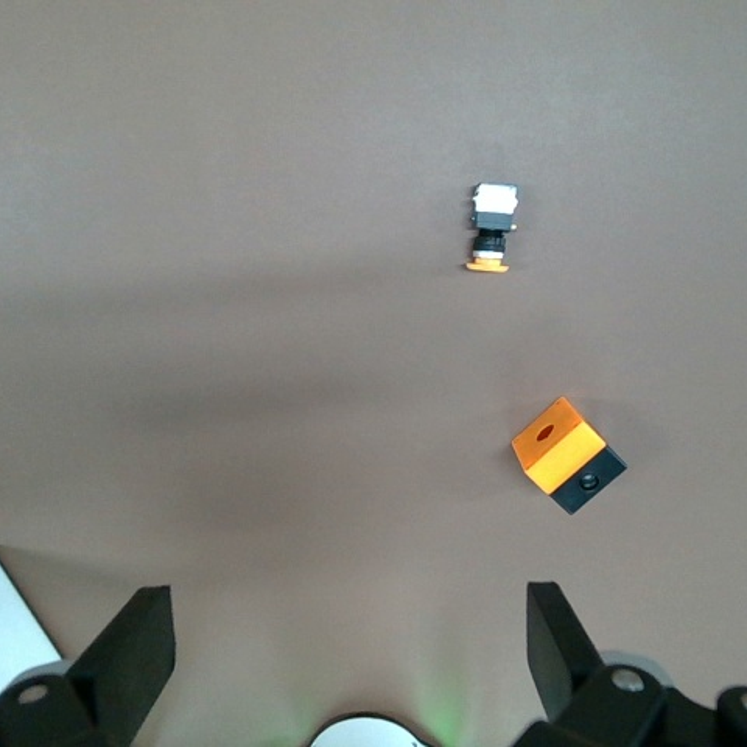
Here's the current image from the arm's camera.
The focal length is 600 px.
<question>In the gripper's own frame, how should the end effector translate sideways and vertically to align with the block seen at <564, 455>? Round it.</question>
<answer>right by 17 cm, down by 6 cm</answer>
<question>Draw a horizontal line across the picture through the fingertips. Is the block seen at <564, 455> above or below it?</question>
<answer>above</answer>
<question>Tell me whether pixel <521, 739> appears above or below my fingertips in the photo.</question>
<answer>below</answer>
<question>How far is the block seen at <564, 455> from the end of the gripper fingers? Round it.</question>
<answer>about 42 cm</answer>
